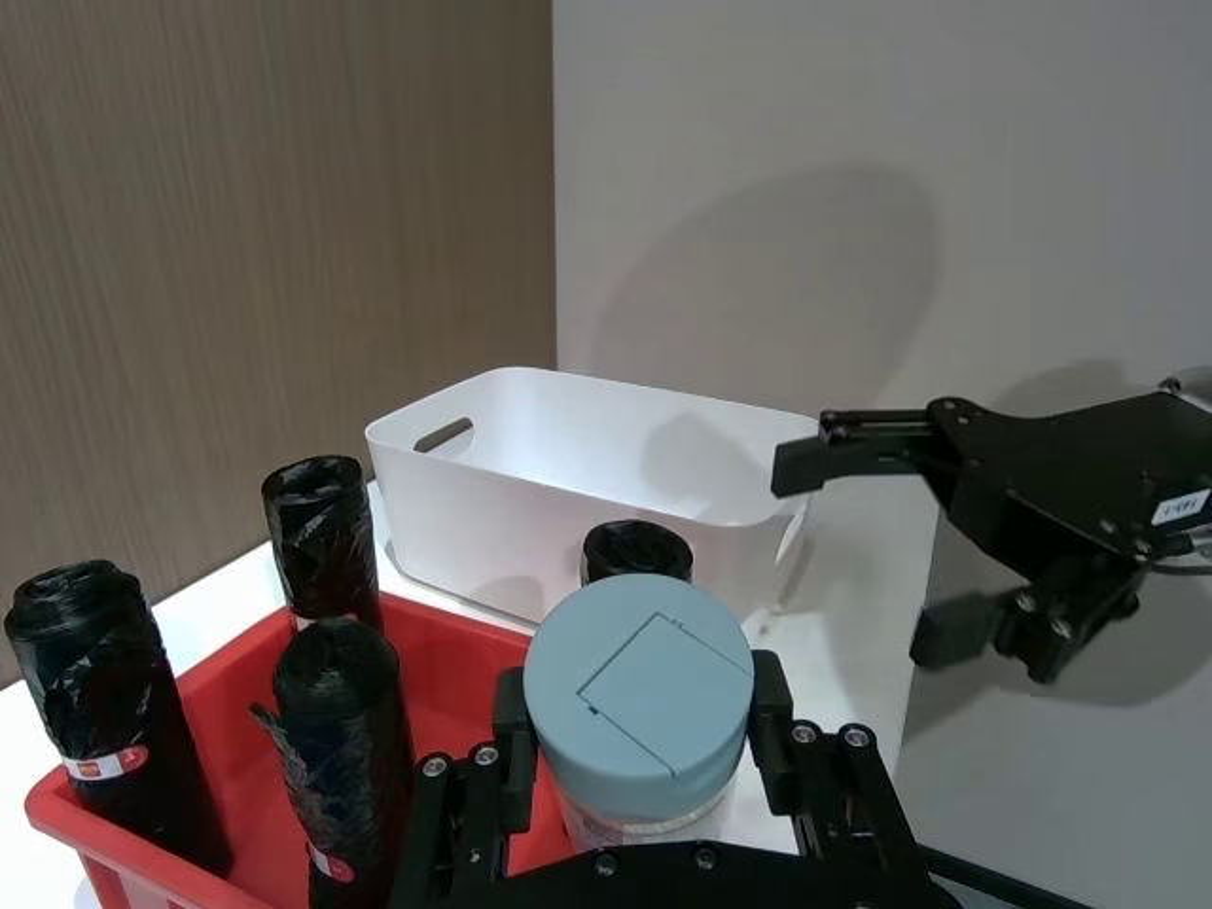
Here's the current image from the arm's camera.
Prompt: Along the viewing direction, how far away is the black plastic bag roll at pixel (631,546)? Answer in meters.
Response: Around 0.296 metres

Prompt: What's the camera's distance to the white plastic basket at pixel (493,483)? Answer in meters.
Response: Around 0.466 metres

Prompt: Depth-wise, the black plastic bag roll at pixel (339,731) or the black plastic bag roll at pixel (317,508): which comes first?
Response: The black plastic bag roll at pixel (339,731)

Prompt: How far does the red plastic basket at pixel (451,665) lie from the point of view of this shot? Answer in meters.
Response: Around 0.407 metres

